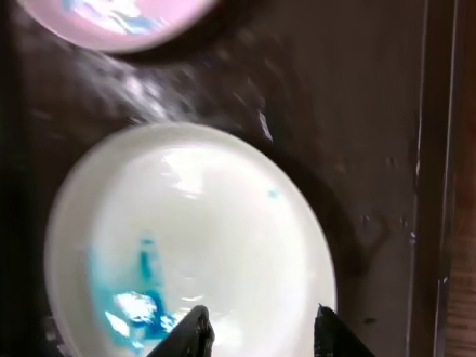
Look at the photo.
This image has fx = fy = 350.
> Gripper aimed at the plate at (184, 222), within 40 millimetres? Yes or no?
no
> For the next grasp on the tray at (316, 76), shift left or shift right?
right
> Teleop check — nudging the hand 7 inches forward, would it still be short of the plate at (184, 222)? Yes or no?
no
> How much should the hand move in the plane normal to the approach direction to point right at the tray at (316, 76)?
2.9 centimetres right, 5.0 centimetres up
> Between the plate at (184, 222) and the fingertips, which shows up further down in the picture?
the fingertips
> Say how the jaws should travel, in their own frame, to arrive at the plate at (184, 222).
4.8 centimetres left, 3.5 centimetres down, 11.8 centimetres forward
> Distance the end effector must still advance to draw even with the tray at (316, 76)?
12.7 centimetres
